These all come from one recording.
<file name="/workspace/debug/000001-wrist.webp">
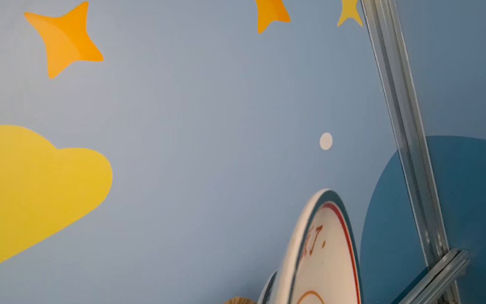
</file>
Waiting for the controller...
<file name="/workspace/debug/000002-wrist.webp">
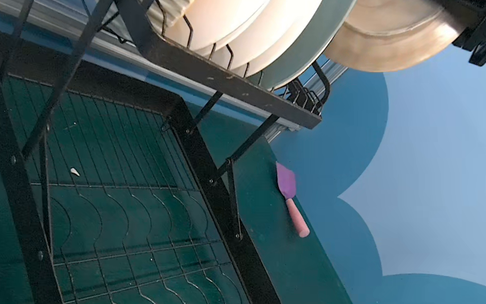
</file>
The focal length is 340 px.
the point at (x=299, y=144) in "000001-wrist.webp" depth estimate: 19.9 inches
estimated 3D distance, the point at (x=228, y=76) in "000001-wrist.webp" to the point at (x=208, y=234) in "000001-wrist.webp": 7.5 inches
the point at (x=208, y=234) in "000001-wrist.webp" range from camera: 16.9 inches
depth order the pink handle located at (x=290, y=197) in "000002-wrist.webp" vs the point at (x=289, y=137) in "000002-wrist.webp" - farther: the point at (x=289, y=137) in "000002-wrist.webp"
